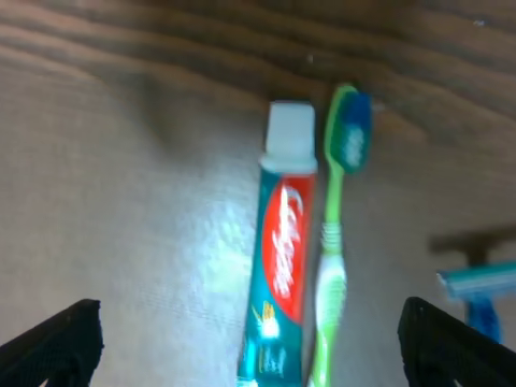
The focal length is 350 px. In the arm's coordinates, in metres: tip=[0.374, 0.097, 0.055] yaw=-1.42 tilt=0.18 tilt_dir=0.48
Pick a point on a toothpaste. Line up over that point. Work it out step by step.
Toothpaste: pixel (281, 268)
Spot straight below the gripper: (249, 230)
Gap right in the image ≈ 0.014 m
Gap up in the image ≈ -0.009 m
Image right, in the arm's axes = (cos(yaw), sin(yaw)) = (cos(-1.42), sin(-1.42)) = (0.150, -0.989)
Image up, in the arm's axes = (-sin(yaw), cos(yaw)) = (0.989, 0.150)
Move = gap right × image right + gap up × image up = 0.014 × (0.150, -0.989) + (-0.009) × (0.989, 0.150) = (-0.007, -0.015) m
New position = tip + move = (0.374, 0.097) + (-0.007, -0.015) = (0.367, 0.082) m
Length of the move = √((-0.007)² + (-0.015)²) = 0.017 m
Lined up before moving (within 0.02 m)? 0.017 < 0.02, so yes
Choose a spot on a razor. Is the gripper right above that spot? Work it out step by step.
Razor: pixel (493, 282)
Spot straight below the gripper: (249, 230)
Gap right in the image ≈ 0.100 m
Gap up in the image ≈ -0.013 m
Image right, in the arm's axes = (cos(yaw), sin(yaw)) = (cos(-1.42), sin(-1.42)) = (0.150, -0.989)
Image up, in the arm's axes = (-sin(yaw), cos(yaw)) = (0.989, 0.150)
Move = gap right × image right + gap up × image up = 0.100 × (0.150, -0.989) + (-0.013) × (0.989, 0.150) = (0.002, -0.101) m
New position = tip + move = (0.374, 0.097) + (0.002, -0.101) = (0.376, -0.004) m
Length of the move = √(0.002² + (-0.101)²) = 0.101 m
Lined up (within 0.02 m)? 0.101 ≥ 0.02, so no
